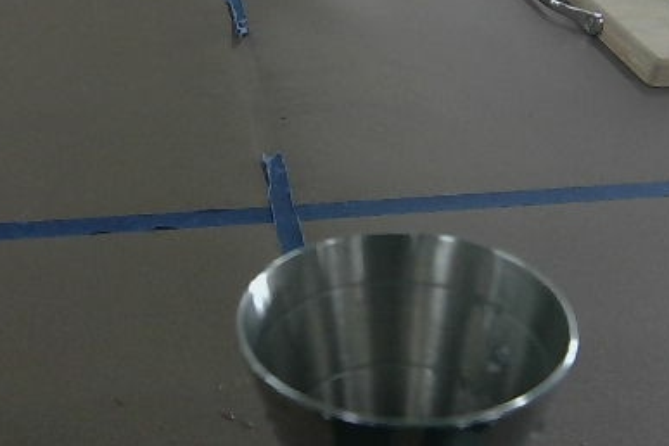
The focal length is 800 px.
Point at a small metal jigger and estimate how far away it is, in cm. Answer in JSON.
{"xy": [407, 356], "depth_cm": 17.6}
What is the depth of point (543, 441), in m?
0.240
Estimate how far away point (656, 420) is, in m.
0.251
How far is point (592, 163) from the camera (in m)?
0.370
